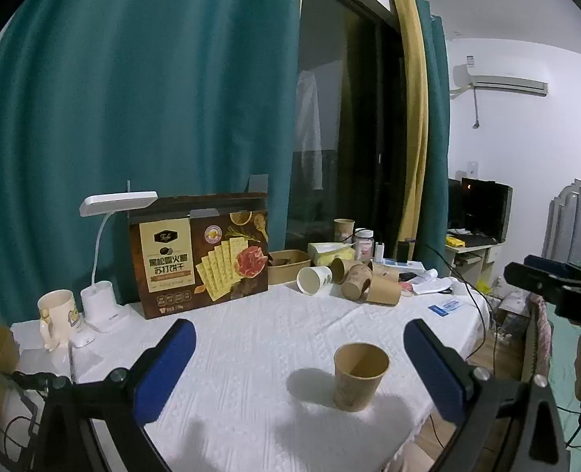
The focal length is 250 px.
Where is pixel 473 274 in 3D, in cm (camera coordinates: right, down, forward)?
(135.6, 26.8, 145.0)

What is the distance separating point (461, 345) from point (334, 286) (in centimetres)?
39.3

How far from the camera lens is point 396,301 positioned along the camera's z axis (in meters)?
0.568

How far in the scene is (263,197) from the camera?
23.98 inches

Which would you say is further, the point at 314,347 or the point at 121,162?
the point at 121,162

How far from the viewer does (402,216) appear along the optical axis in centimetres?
118.6

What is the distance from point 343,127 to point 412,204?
67.0 centimetres

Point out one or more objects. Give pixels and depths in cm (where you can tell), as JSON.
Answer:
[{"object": "white tablecloth", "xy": [261, 336], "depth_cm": 46.6}, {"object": "white desk lamp", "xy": [100, 296], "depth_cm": 42.4}, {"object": "brown tray", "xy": [289, 261]}, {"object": "cracker box", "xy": [199, 262], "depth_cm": 53.8}, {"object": "brown paper cup", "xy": [359, 376]}, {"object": "cream mug", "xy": [56, 312]}]

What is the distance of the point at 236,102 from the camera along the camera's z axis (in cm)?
61.2

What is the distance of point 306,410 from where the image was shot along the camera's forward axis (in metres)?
0.287

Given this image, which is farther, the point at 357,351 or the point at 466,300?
the point at 466,300

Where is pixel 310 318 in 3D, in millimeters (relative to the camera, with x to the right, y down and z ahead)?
(44, 187, 540)

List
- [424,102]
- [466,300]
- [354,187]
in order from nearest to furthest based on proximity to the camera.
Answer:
[466,300]
[424,102]
[354,187]

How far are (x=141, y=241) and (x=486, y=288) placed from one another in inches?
93.74

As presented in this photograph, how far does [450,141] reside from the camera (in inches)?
75.39

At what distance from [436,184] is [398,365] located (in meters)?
1.082

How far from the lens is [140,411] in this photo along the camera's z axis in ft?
0.175

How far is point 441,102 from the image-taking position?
1.049m
